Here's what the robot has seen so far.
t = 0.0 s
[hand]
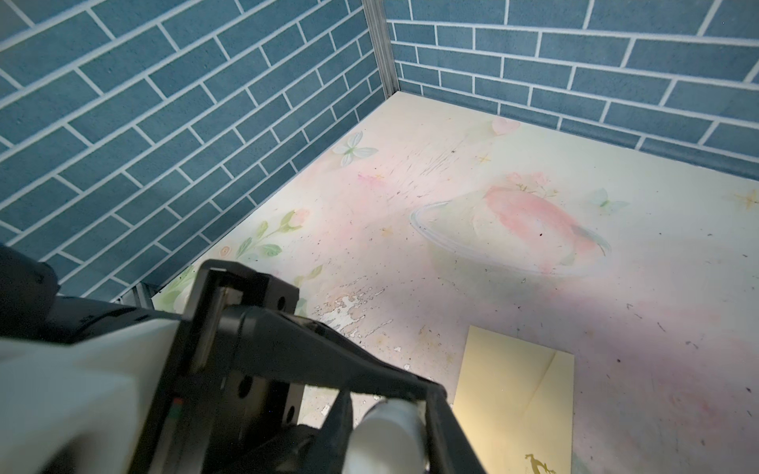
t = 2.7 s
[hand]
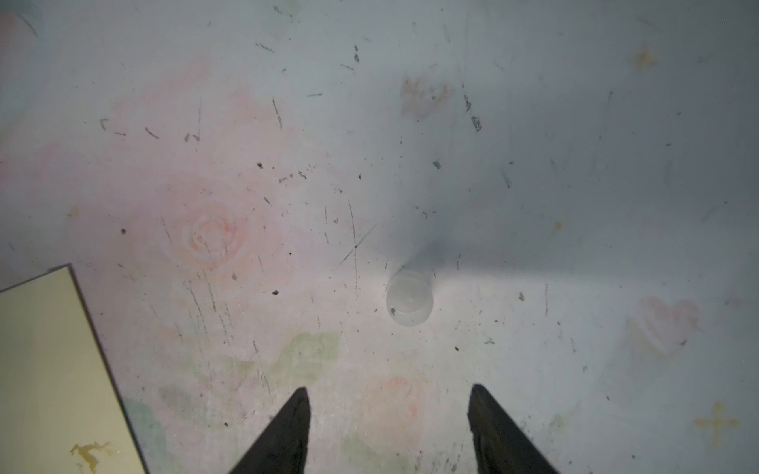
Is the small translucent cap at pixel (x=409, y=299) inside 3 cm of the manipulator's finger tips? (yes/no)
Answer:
No.
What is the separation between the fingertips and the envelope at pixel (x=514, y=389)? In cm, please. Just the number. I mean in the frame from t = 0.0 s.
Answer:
25.5
